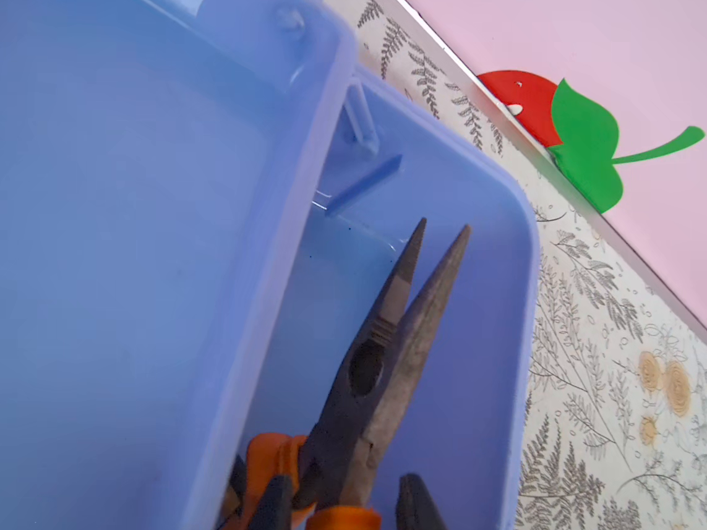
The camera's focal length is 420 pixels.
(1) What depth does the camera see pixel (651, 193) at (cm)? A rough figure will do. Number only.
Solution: 31
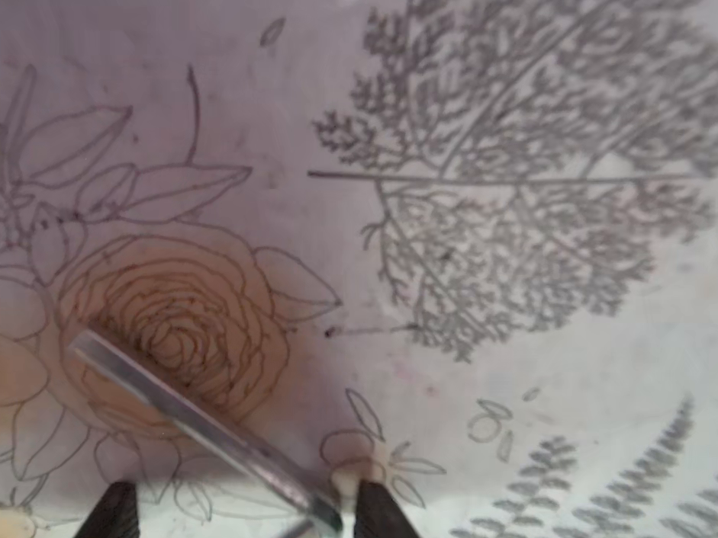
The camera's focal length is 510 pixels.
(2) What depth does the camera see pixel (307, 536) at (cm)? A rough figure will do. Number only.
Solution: 11
